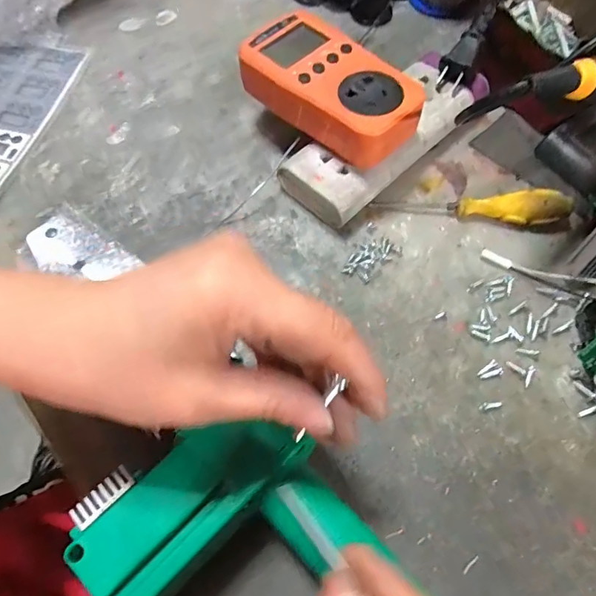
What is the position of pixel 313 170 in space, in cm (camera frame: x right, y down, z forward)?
(1.1, -8.8, 32.2)

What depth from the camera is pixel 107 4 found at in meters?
0.441

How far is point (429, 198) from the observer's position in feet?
1.127

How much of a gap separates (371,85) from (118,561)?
0.307 metres

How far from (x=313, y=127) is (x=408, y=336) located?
155 millimetres

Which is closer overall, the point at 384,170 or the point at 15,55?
the point at 384,170

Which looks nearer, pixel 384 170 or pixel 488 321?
pixel 488 321

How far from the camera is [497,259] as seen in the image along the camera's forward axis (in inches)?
12.51

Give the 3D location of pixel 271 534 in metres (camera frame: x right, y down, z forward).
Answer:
(-0.014, 0.127, 0.236)

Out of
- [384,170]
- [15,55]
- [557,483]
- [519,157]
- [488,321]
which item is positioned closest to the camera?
[557,483]

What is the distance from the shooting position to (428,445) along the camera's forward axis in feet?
0.863

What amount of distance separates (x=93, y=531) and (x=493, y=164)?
1.175ft

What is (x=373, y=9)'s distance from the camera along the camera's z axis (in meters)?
0.421

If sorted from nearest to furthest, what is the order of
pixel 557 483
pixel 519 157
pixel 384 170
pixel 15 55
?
pixel 557 483 < pixel 384 170 < pixel 519 157 < pixel 15 55

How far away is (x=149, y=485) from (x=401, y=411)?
14.9 cm

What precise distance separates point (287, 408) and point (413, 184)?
0.239 meters

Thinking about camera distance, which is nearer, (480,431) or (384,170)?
(480,431)

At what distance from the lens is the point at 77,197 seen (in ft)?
1.128

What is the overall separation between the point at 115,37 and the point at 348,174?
0.267m

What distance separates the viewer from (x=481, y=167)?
35.8 centimetres

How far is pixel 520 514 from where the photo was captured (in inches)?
9.66

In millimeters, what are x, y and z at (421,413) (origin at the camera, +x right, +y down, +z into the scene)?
(75, 70, 272)

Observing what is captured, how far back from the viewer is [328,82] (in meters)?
0.311
